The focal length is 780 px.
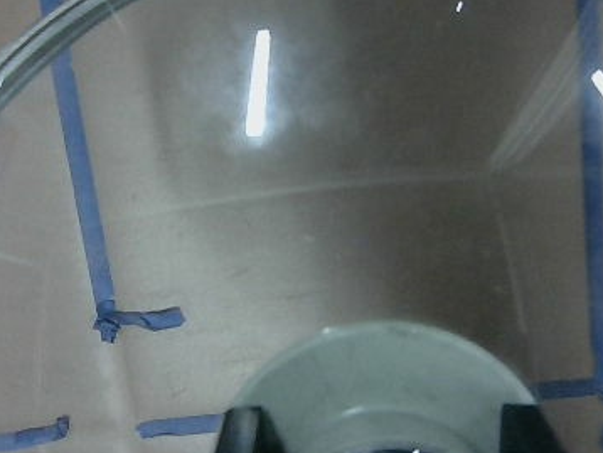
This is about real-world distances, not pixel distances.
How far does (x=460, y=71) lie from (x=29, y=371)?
0.773ft

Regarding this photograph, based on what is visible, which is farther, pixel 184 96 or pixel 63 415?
pixel 63 415

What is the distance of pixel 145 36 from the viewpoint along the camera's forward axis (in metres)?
0.31

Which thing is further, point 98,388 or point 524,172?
point 98,388

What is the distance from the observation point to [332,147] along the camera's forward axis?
1.108 ft

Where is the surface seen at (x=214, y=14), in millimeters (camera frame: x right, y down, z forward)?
(-34, -83, 302)

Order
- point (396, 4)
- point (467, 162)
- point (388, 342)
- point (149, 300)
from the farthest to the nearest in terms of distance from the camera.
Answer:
point (149, 300) > point (467, 162) > point (396, 4) > point (388, 342)

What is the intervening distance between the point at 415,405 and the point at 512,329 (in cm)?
23.5

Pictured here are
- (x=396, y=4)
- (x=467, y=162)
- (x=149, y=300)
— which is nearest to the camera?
(x=396, y=4)

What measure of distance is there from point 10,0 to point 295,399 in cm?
25.8

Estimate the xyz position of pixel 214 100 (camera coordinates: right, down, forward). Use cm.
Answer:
(-3.6, -5.3, 32.5)

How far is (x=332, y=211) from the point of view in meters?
0.35

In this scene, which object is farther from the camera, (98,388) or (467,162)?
(98,388)

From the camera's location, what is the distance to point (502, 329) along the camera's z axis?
0.37 metres

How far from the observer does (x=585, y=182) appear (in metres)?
0.34

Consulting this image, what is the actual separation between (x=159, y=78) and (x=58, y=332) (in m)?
0.13

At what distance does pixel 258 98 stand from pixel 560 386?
0.655ft

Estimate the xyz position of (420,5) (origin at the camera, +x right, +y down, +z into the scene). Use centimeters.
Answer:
(4.7, -8.8, 30.4)

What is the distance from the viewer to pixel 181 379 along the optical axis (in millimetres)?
380

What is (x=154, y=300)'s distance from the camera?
36.5 cm

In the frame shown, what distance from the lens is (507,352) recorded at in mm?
370

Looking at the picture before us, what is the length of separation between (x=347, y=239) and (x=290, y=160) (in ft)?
0.15

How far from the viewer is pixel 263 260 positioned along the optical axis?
1.173ft
